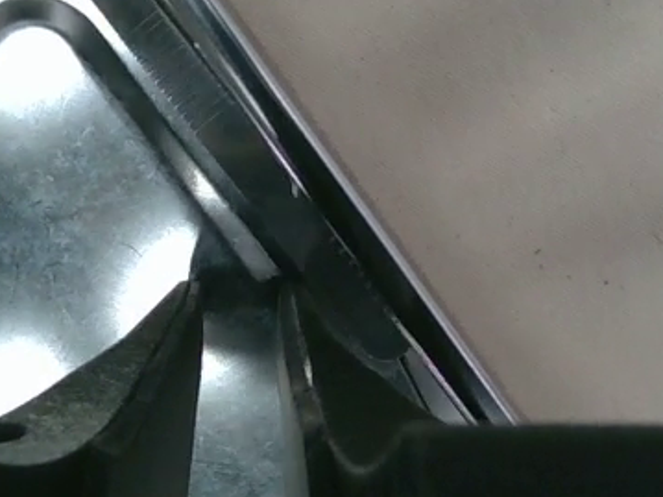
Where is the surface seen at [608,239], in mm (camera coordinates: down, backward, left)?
(-2, -142, -53)

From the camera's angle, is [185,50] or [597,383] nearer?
[185,50]

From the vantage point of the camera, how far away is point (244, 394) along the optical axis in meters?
0.161

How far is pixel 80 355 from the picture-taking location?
16.0 centimetres

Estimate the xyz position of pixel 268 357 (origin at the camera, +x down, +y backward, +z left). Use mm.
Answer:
(24, -158, 14)

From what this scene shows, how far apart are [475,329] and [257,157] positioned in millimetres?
57

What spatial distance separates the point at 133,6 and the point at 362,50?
0.044 metres

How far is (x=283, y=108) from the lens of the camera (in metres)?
0.134

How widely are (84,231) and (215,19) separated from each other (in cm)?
5.4

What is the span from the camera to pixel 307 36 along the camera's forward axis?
0.430 feet

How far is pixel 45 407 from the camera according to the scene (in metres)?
0.081

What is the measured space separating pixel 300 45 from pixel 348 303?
0.175 feet

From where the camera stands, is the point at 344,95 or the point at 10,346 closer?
the point at 344,95

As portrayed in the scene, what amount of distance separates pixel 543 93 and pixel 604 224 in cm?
2.8

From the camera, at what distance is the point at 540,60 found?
13.0cm

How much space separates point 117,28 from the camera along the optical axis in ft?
0.436

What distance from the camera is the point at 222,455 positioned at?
6.58 inches

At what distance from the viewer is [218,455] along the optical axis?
167 mm

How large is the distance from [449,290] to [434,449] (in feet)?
0.381

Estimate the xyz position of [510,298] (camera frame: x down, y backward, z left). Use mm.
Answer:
(10, -148, -36)
